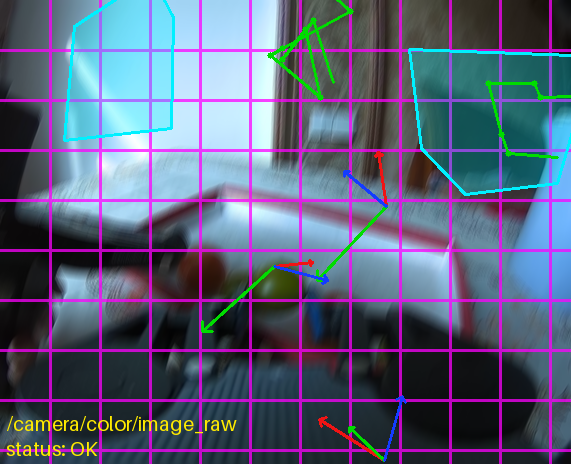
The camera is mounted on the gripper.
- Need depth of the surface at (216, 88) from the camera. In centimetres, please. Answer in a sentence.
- The image puts the surface at (216, 88) at a depth of 83.2 cm.
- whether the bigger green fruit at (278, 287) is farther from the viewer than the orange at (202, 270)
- No
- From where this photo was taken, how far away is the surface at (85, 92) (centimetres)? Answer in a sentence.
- The surface at (85, 92) sits 72.4 cm from the camera.
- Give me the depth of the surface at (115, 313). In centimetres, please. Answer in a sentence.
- The range from the camera to the surface at (115, 313) is 19.1 cm.
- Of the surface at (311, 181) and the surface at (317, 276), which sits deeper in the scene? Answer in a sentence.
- Between the surface at (311, 181) and the surface at (317, 276), the one lying at greater depth is the surface at (311, 181).
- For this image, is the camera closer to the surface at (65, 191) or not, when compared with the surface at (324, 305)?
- No
